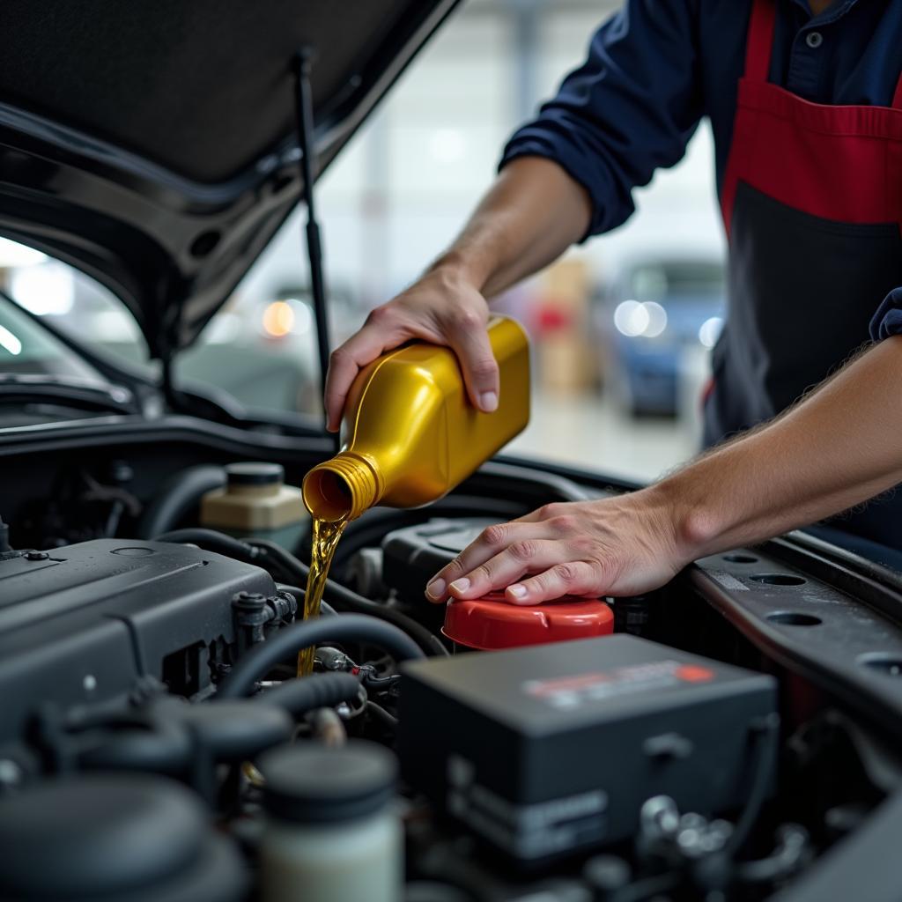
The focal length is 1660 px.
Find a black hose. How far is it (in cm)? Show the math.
Position in the image: (299, 575)
Opposite edges: (166, 532), (446, 648)
Size in pixels = sqrt((446 - 166)**2 + (648 - 532)**2) = 303 px
Real size ~ 23.2 cm
Distance = focal length * real size / size in pixels = 1660 * 23.2 / 303 = 127.1 cm
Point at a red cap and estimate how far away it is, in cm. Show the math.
Position in the image: (525, 621)
Opposite edges: (446, 624), (613, 618)
Size in pixels = sqrt((613 - 446)**2 + (624 - 618)**2) = 167 px
Real size ~ 11.1 cm
Distance = focal length * real size / size in pixels = 1660 * 11.1 / 167 = 110.3 cm
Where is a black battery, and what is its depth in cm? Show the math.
Position in the image: (580, 738)
Opposite edges: (399, 749), (772, 721)
Size in pixels = sqrt((772 - 399)**2 + (749 - 721)**2) = 374 px
Real size ~ 19.8 cm
Distance = focal length * real size / size in pixels = 1660 * 19.8 / 374 = 87.9 cm
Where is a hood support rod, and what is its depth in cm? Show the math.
Position in the image: (310, 203)
Opposite edges: (299, 52), (337, 447)
Size in pixels = sqrt((337 - 299)**2 + (447 - 52)**2) = 397 px
Real size ~ 37.6 cm
Distance = focal length * real size / size in pixels = 1660 * 37.6 / 397 = 157.2 cm
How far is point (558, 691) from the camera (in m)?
0.885
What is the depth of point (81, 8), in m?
1.275
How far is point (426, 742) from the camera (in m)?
0.900
